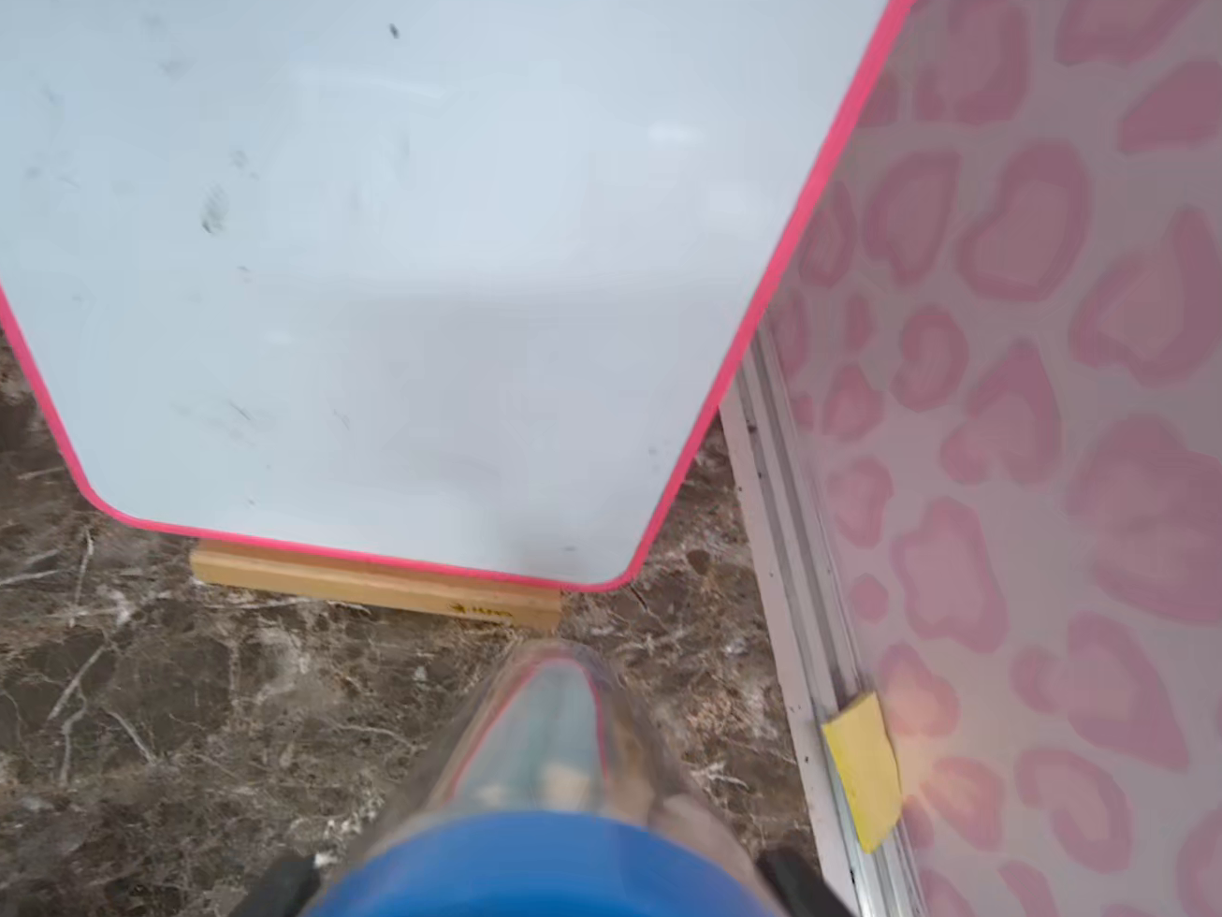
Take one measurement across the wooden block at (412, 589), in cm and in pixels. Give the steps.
Actual size: about 19.0 cm
Edge pixels: (190, 558), (560, 611)
Apparent size = sqrt((560 - 190)^2 + (611 - 558)^2) = 374 px
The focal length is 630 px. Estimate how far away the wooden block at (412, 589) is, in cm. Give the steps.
Depth = focal length * actual size / apparent size = 630 * 19.0 / 374 = 32.0 cm
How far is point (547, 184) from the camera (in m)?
0.198
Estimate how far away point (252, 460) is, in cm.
28.6
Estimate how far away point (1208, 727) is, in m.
0.273
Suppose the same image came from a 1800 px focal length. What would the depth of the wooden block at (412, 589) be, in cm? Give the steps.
Depth = focal length * actual size / apparent size = 1800 * 19.0 / 374 = 91.4 cm
